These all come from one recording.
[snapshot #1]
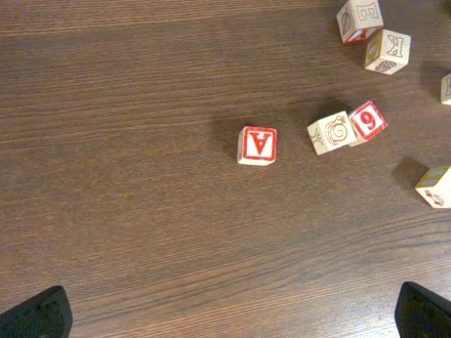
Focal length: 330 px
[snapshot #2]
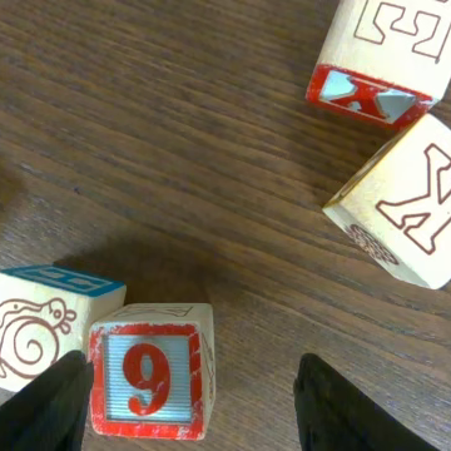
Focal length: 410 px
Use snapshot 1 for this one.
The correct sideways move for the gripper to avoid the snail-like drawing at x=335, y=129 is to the left.
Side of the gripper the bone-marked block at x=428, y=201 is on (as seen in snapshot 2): right
